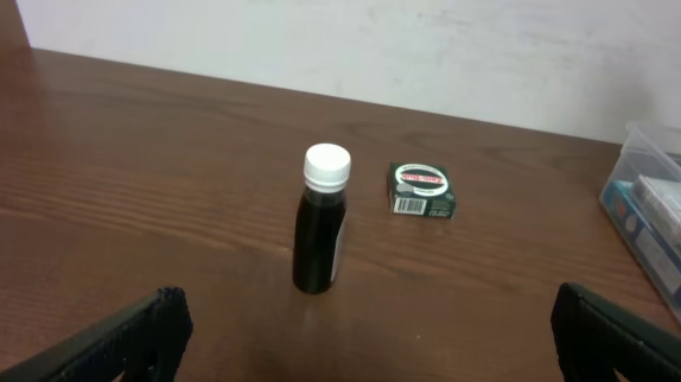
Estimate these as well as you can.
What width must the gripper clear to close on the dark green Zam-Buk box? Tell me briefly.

Close to 6.6 cm.

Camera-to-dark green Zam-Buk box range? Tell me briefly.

Roughly 38.1 cm from the viewpoint.

